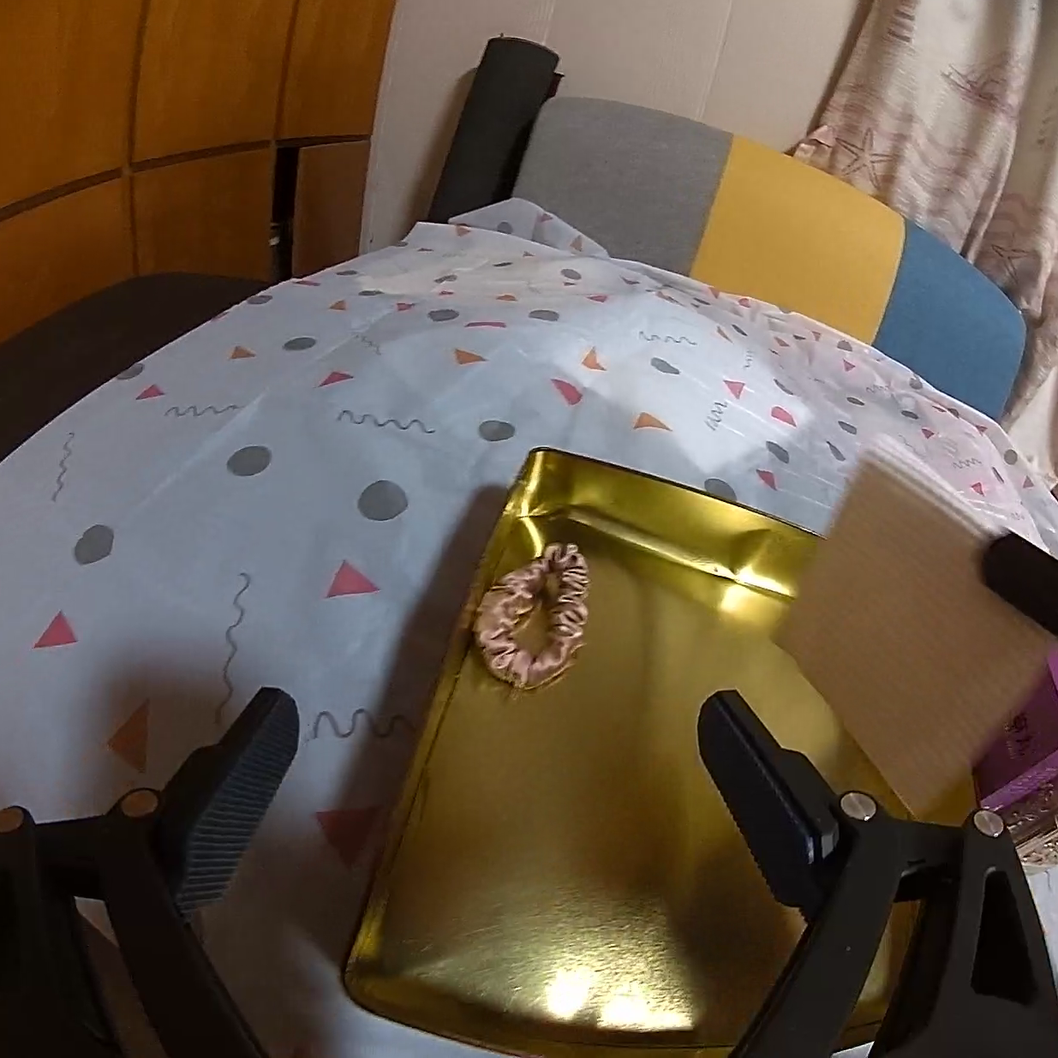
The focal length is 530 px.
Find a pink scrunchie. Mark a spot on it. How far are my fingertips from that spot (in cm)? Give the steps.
Where the fingertips would meet: at (495, 679), depth ≈ 13.1 cm
Pink scrunchie: at (503, 607), depth ≈ 25.3 cm
Ahead = object depth - fingertip depth = 25.3 - 13.1 = 12.2 cm
Right of the fingertips ≈ 0.4 cm
Down from the fingertips ≈ -0.3 cm
Straight-line distance = √(ahead² + right² + down²) = √(12.2² + 0.4² + (-0.3)²) = 12.2 cm
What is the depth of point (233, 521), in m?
0.29
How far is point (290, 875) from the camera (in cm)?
16.3
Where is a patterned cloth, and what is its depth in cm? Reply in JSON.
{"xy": [279, 499], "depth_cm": 30.5}
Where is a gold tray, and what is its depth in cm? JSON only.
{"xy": [570, 893], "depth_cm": 17.5}
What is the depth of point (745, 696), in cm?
25.7
